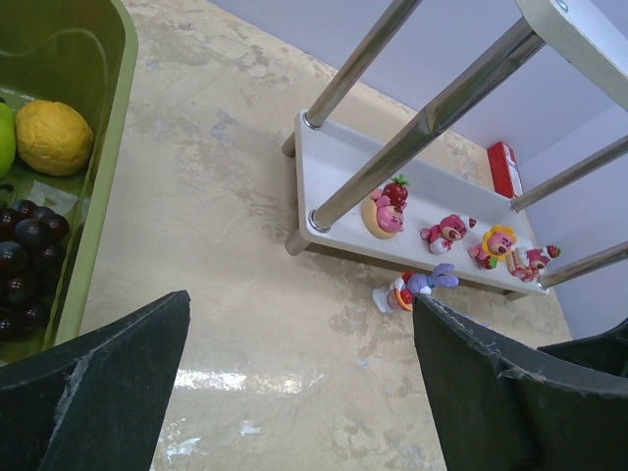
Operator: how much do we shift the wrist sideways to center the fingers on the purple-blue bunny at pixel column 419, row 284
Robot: Something like 13.3 cm to the right.
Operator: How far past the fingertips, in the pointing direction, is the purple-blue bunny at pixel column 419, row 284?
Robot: Still 19.3 cm.
